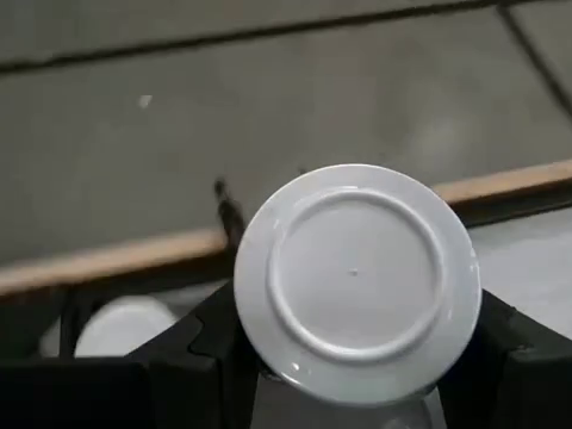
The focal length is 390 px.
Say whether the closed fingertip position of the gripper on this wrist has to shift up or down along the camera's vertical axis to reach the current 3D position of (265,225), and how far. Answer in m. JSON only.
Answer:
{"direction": "up", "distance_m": 0.018}

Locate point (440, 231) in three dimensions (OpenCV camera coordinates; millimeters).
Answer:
(32, 4, 79)

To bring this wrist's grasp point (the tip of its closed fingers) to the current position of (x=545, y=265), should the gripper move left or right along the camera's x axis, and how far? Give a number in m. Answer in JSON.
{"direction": "right", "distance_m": 0.191}

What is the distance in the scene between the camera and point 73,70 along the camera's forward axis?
1.50 meters

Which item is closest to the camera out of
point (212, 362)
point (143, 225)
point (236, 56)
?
point (212, 362)

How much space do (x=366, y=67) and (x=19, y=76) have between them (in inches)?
51.82

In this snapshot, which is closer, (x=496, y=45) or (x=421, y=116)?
(x=421, y=116)

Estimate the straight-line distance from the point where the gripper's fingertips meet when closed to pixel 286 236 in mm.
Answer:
38

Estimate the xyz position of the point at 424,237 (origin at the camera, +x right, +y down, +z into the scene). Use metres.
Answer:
(0.027, 0.005, 0.075)

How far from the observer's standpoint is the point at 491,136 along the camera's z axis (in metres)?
1.34

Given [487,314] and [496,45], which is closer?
[487,314]

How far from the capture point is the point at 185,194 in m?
1.25

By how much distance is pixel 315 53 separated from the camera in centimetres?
152.7

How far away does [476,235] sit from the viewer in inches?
12.11

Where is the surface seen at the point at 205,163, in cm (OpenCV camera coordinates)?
(-26.6, -16.8, 130.1)

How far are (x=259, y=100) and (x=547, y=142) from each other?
1045 mm

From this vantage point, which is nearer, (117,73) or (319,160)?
(319,160)

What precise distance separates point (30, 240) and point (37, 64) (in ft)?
2.44

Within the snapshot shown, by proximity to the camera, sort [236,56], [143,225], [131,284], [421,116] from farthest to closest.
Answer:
[236,56] > [421,116] > [143,225] > [131,284]

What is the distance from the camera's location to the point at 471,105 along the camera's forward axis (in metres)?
1.41

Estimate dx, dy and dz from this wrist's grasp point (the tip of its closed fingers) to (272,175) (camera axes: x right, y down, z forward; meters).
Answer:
(-0.058, -0.147, 1.163)

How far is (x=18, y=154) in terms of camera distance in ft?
4.38

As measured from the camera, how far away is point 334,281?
0.07 m

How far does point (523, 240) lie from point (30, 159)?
1481 millimetres

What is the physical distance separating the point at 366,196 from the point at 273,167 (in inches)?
47.91

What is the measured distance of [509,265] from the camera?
29.6 centimetres

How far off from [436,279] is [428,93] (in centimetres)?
152.6
